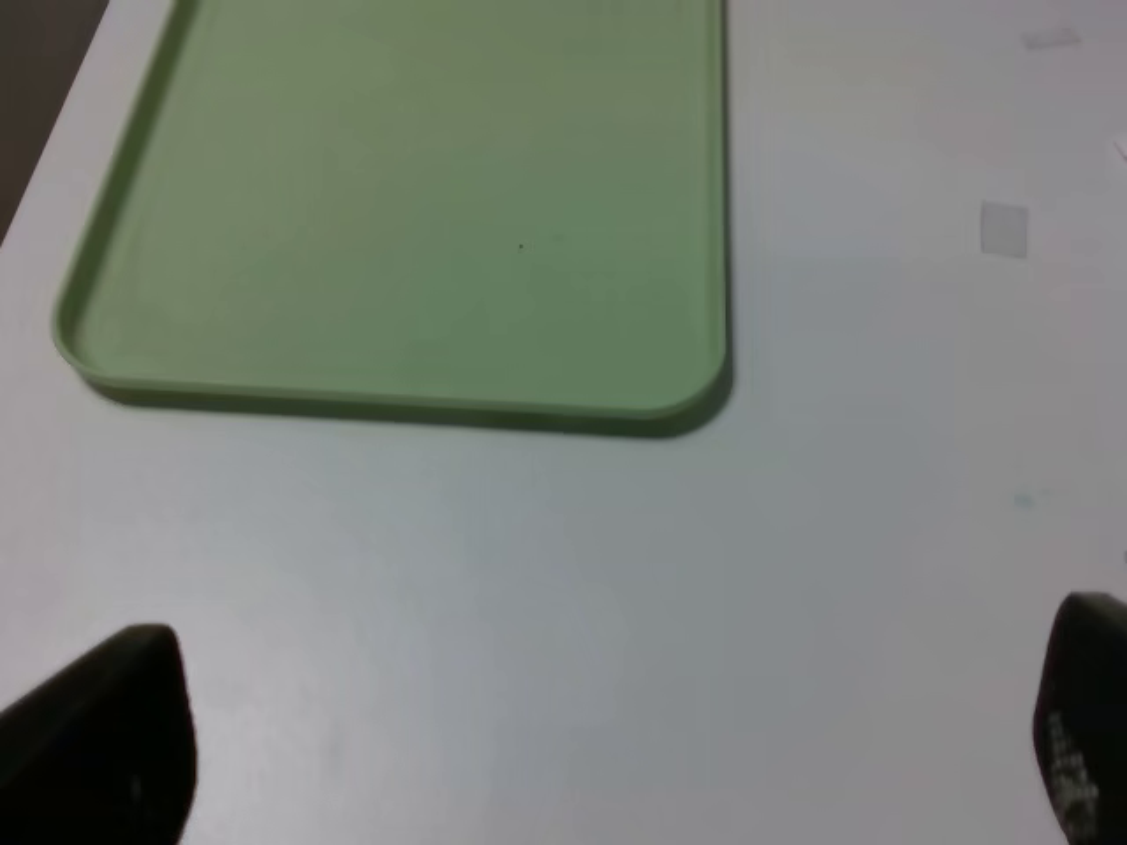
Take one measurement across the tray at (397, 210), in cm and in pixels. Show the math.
Physical span ≈ 25.6 cm
Edge pixels: (92, 217), (724, 217)
Span in pixels = 724 - 92 = 632 px
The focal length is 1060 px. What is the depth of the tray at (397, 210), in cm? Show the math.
Distance from the camera = focal length × physical span / span in pixels = 1060 × 25.6 / 632 = 42.9 cm
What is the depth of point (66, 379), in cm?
40.8
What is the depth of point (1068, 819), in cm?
11.8
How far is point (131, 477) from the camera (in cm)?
38.6
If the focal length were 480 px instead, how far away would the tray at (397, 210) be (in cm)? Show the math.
Distance from the camera = focal length × physical span / span in pixels = 480 × 25.6 / 632 = 19.4 cm
